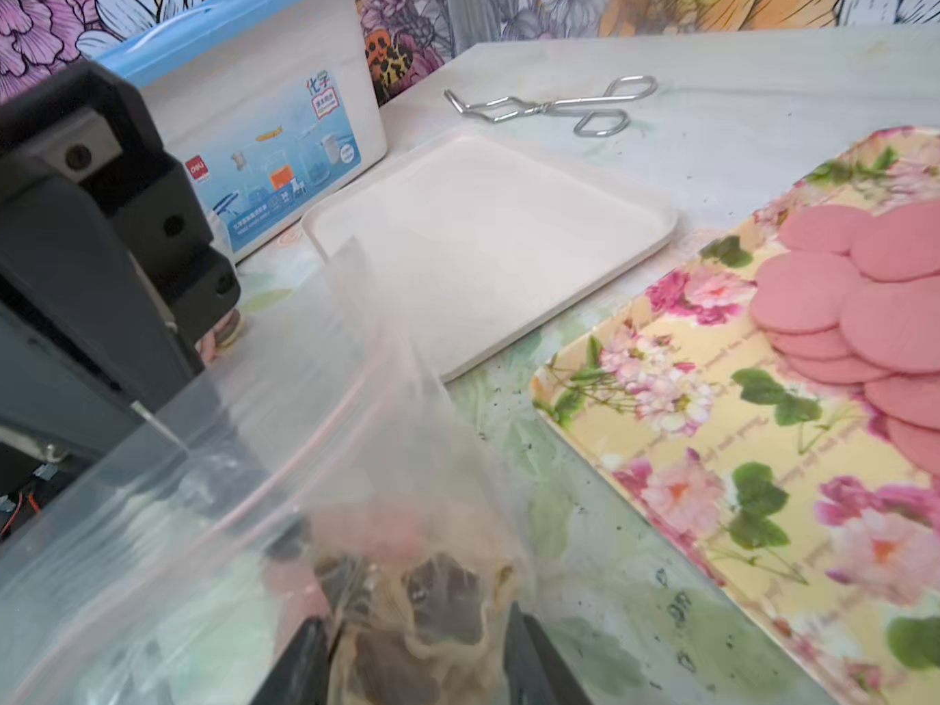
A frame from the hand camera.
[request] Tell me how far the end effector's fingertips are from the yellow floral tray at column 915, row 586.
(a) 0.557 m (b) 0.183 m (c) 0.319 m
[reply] (b) 0.183 m
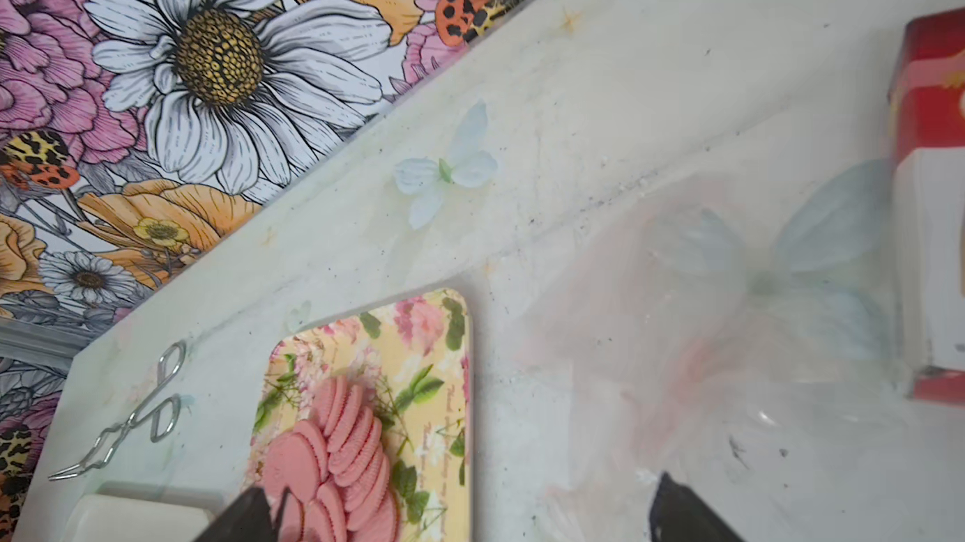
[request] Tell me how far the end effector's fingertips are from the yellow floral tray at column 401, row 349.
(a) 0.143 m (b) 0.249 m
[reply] (b) 0.249 m
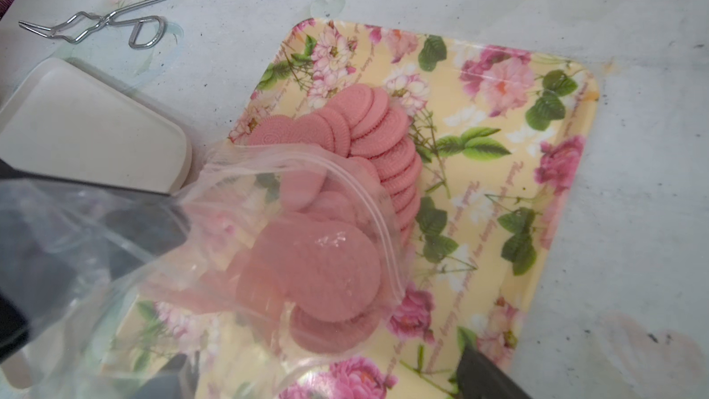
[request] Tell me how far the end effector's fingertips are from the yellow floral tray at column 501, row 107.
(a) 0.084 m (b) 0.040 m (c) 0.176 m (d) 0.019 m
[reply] (c) 0.176 m
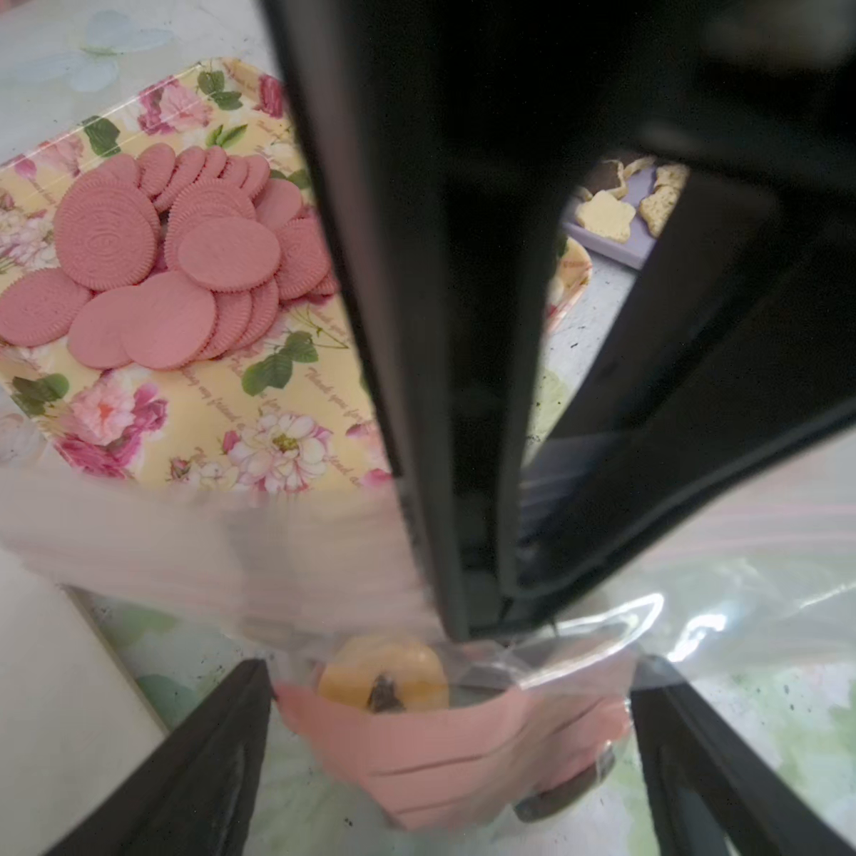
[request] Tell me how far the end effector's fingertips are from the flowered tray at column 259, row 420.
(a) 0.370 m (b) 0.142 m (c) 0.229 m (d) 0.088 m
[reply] (b) 0.142 m
